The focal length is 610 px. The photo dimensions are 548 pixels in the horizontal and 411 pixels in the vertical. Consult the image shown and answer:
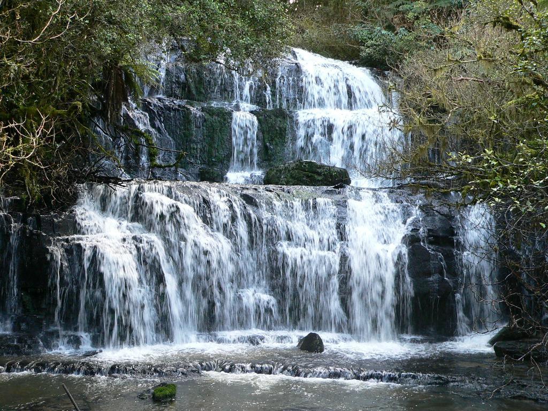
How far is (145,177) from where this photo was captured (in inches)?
691

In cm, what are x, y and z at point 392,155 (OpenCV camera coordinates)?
(285, -120, 1477)

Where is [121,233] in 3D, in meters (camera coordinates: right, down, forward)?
(-3.21, 0.59, 12.89)

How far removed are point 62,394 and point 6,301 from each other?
3.72 meters

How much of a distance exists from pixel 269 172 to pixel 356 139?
12.8ft

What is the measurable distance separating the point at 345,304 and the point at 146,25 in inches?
300

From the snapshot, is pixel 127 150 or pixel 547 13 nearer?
pixel 547 13

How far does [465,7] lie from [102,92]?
14032 millimetres

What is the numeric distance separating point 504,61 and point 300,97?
11486mm

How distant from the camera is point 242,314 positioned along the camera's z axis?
44.3ft

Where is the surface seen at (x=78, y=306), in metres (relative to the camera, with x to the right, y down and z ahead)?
(-3.83, 1.99, 12.01)

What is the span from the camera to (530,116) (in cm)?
1220

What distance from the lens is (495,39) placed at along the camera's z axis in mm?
14562

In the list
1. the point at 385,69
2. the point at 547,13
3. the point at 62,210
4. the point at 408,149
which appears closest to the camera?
the point at 547,13

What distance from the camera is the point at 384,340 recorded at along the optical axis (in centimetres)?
1373

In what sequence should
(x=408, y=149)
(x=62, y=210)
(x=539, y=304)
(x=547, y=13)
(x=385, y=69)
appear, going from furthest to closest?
(x=385, y=69)
(x=408, y=149)
(x=62, y=210)
(x=539, y=304)
(x=547, y=13)

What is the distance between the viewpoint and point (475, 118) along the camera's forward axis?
1318 cm

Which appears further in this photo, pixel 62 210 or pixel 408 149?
pixel 408 149

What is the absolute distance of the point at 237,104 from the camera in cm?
2122

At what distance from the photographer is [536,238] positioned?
429 inches

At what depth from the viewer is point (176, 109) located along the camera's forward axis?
19781 millimetres

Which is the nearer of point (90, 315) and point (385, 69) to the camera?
point (90, 315)

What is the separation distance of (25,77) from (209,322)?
6.15 metres
